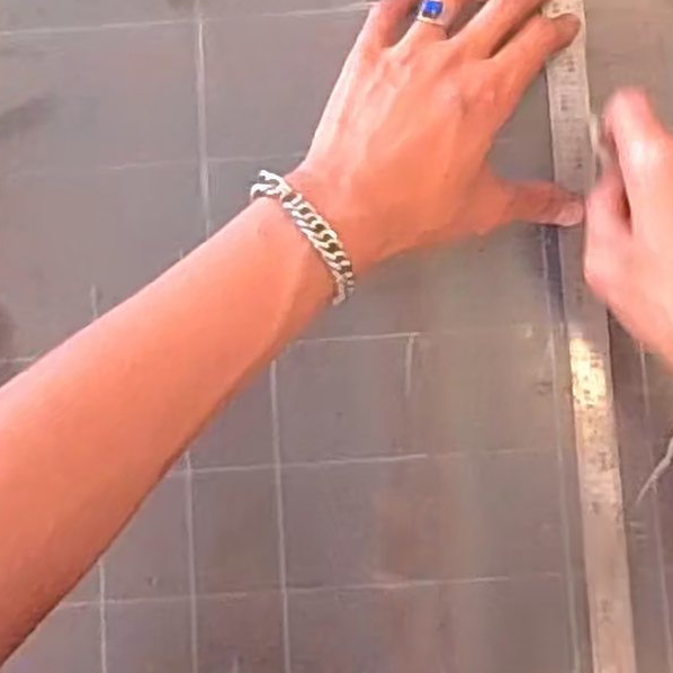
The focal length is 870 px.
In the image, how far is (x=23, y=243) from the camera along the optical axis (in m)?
0.455

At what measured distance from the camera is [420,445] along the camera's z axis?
1.481ft

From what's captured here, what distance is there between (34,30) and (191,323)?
0.778ft

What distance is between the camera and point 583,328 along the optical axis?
432 millimetres

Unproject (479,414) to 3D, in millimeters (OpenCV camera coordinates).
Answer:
(73, 36, 445)

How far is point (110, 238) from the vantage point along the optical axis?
458 mm

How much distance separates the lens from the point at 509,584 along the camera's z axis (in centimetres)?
45.0

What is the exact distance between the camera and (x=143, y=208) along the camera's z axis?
1.497 ft

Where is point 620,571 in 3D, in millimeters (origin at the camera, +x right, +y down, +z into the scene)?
(139, 109, 441)

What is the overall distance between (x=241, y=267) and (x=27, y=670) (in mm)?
269

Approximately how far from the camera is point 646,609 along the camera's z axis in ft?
1.460

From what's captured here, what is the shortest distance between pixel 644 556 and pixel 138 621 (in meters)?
0.248

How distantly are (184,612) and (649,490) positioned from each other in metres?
0.235

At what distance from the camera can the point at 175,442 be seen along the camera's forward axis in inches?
11.47

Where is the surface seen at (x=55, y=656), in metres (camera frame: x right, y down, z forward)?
(-0.134, 0.148, 0.470)

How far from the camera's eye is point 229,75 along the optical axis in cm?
44.2

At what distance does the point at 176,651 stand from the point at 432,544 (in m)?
0.134
